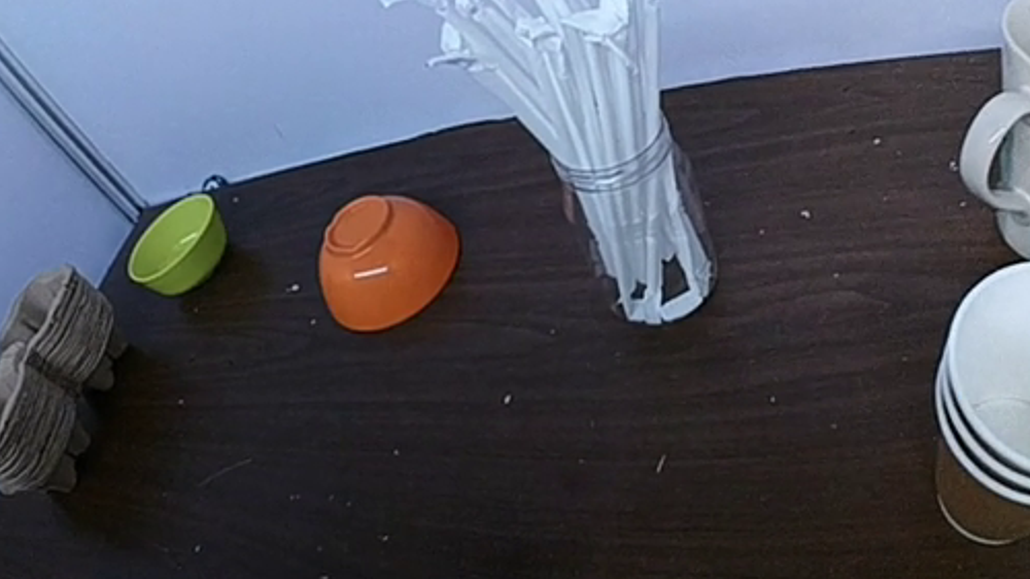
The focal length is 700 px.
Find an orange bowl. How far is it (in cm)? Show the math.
Position in the image: (390, 252)
Edges: (320, 263), (454, 263)
Apparent size = 454 − 320 = 134 px
Real size ≈ 10.0 cm
Distance = focal length × real size ÷ apparent size = 700 × 10.0 ÷ 134 = 52.2 cm
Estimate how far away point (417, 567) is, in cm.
37.9
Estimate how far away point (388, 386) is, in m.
0.476
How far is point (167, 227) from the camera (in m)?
0.685
